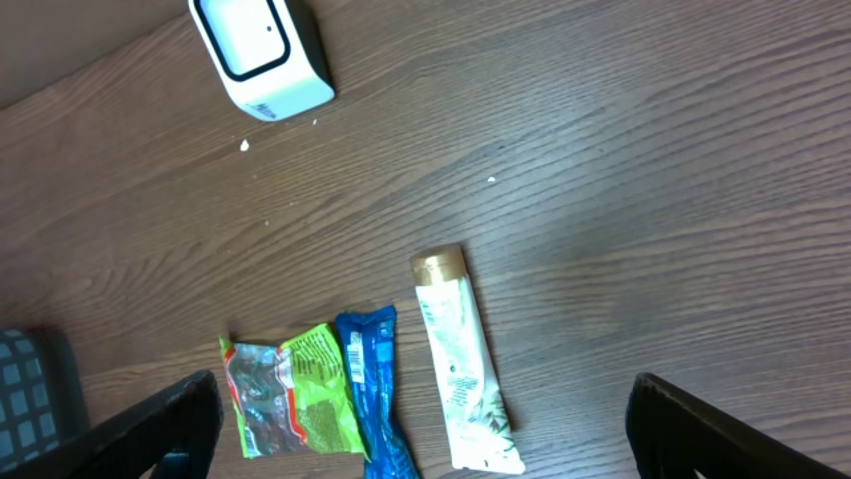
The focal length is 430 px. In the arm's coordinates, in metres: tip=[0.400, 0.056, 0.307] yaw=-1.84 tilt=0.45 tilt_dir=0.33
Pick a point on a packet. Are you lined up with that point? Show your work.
Packet: pixel (287, 386)
Where the gripper would land: (512, 255)
Offset right in the image: about -0.232 m
Offset up in the image: about -0.147 m
Image right, in the arm's axes = (cos(yaw), sin(yaw)) = (cos(-1.84), sin(-1.84)) = (-0.266, -0.964)
Image up, in the arm's axes = (-sin(yaw), cos(yaw)) = (0.964, -0.266)
Move = offset right * image right + offset up * image up = -0.232 * (-0.266, -0.964) + (-0.147) * (0.964, -0.266) = (-0.080, 0.263) m
Target = tip + move = (0.400, 0.056) + (-0.080, 0.263) = (0.320, 0.319) m
Distance to move = sqrt((-0.080)^2 + 0.263^2) = 0.275 m
Lined up (within 0.02 m)? 0.275 >= 0.02, so no
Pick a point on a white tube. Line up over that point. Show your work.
White tube: pixel (483, 450)
Where the gripper would land: (512, 255)
Offset right in the image: about -0.021 m
Offset up in the image: about -0.173 m
Image right, in the arm's axes = (cos(yaw), sin(yaw)) = (cos(-1.84), sin(-1.84)) = (-0.266, -0.964)
Image up, in the arm's axes = (-sin(yaw), cos(yaw)) = (0.964, -0.266)
Move = offset right * image right + offset up * image up = -0.021 * (-0.266, -0.964) + (-0.173) * (0.964, -0.266) = (-0.161, 0.066) m
Target = tip + move = (0.400, 0.056) + (-0.161, 0.066) = (0.239, 0.122) m
Distance to move = sqrt((-0.161)^2 + 0.066^2) = 0.174 m
Already lined up (within 0.02 m)? 0.174 >= 0.02, so no
